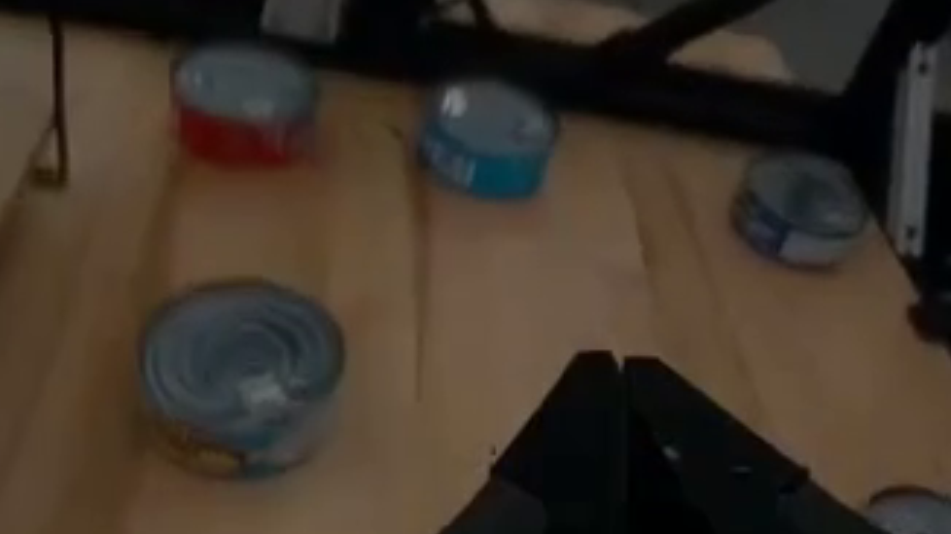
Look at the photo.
The red tin at (243, 103) less wide than 15 cm?
Yes.

Depth reading at the red tin at (243, 103)? Use centimetres. No need to be exact.
53

